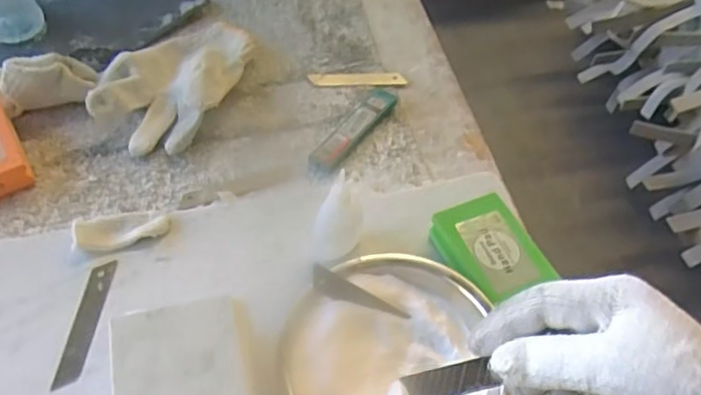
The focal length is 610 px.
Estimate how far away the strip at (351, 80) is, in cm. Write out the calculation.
Endpoints: (308, 80), (406, 79)
Real size ≈ 10.2 cm
Apparent size = √((406 − 308)² + (80 − 79)²) = 98 px
Distance = focal length × real size / apparent size = 610 × 10.2 / 98 = 63.5 cm
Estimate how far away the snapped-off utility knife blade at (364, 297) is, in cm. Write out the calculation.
Endpoints: (313, 265), (409, 318)
Real size ≈ 7.7 cm
Apparent size = √((409 − 313)² + (318 − 265)²) = 110 px
Distance = focal length × real size / apparent size = 610 × 7.7 / 110 = 42.7 cm
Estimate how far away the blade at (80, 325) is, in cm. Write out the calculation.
Endpoints: (106, 264), (64, 386)
Real size ≈ 9.6 cm
Apparent size = √((106 − 64)² + (386 − 264)²) = 129 px
Distance = focal length × real size / apparent size = 610 × 9.6 / 129 = 45.4 cm
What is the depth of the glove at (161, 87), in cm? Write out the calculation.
Endpoints: (231, 25), (130, 155)
Real size ≈ 16.2 cm
Apparent size = √((231 − 130)² + (155 − 25)²) = 165 px
Distance = focal length × real size / apparent size = 610 × 16.2 / 165 = 59.9 cm
